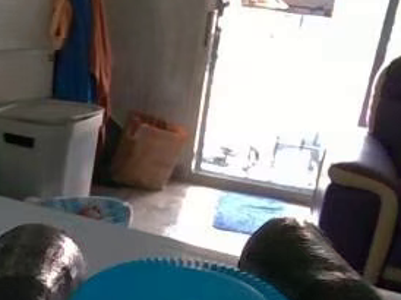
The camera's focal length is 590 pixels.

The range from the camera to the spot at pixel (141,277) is 3.0 inches.
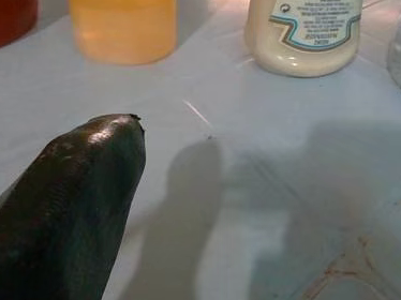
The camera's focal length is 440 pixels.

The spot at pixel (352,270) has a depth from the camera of 5.2 inches.
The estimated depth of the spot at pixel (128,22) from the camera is 8.1 inches.
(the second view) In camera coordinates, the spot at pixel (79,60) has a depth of 8.8 inches.
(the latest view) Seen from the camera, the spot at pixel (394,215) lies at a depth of 5.8 inches.
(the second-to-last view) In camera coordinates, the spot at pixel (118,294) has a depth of 2.8 inches.
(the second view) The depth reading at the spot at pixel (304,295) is 5.0 inches.
